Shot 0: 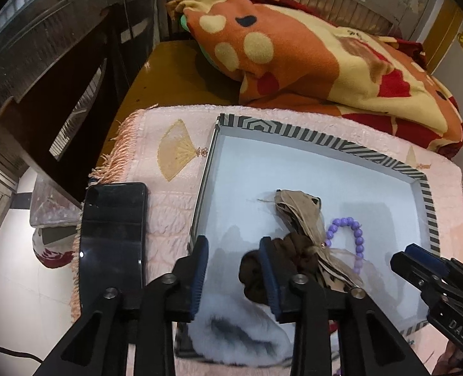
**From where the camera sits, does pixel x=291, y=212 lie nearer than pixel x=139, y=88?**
Yes

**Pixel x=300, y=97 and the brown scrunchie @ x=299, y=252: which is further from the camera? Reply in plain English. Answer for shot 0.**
Pixel x=300, y=97 is farther.

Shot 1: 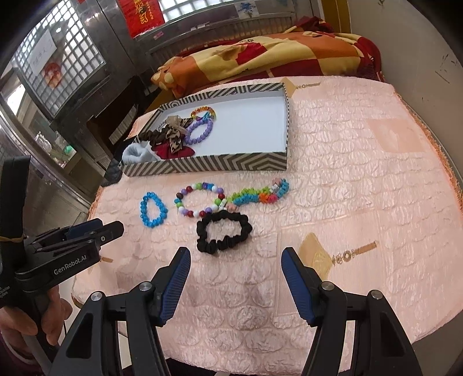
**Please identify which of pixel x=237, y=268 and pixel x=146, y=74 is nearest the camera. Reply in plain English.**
It looks like pixel x=237, y=268 is nearer.

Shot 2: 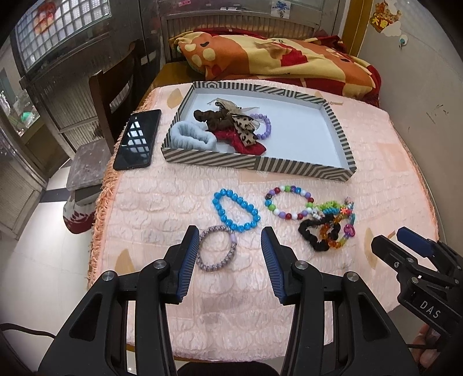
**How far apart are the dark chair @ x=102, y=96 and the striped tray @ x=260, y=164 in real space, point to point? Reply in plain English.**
They're about 395 mm apart.

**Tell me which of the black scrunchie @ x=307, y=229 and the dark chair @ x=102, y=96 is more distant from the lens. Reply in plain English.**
The dark chair is the more distant one.

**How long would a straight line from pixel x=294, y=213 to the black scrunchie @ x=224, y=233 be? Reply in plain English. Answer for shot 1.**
That's roughly 88 mm.

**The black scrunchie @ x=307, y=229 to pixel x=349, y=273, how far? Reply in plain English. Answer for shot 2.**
My estimate is 177 mm.

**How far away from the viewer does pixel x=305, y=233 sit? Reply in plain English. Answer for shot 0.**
147 mm from the camera.

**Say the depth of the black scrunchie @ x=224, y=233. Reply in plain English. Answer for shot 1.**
217 mm.

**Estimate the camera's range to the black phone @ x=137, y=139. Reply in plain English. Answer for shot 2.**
Somewhere near 302 mm.

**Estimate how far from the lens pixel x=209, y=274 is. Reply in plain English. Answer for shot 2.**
The camera is 201 mm from pixel x=209, y=274.

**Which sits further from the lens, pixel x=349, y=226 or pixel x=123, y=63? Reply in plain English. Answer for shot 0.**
I'd go with pixel x=123, y=63.

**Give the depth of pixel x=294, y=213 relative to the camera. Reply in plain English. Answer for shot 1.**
207 mm or so.

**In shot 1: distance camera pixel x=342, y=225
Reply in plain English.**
Approximately 181 mm.

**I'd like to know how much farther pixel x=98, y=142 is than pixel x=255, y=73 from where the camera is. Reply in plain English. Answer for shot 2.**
Pixel x=98, y=142 is 272 mm farther back.

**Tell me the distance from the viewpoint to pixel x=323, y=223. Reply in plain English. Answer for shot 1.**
190 mm from the camera.

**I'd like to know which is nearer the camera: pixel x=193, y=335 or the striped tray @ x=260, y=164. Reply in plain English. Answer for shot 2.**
Pixel x=193, y=335 is closer to the camera.

